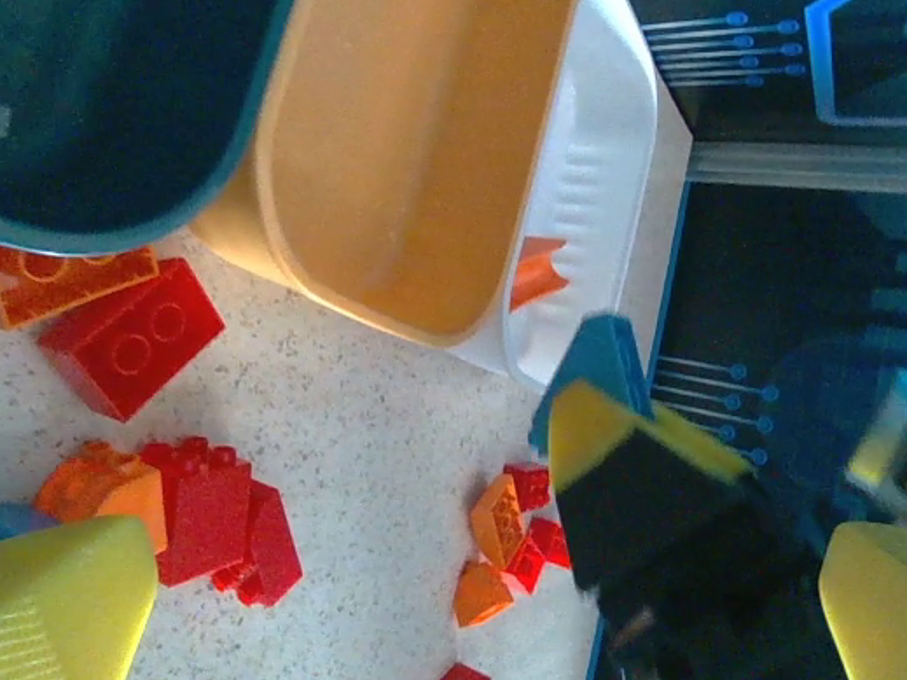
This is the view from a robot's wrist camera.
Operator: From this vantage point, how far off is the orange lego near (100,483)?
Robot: The depth is 0.212 m.
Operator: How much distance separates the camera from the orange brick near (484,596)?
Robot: Maybe 0.463 m.
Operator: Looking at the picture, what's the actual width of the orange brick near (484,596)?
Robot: Roughly 0.035 m.
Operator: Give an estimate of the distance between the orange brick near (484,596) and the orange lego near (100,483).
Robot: approx 0.315 m
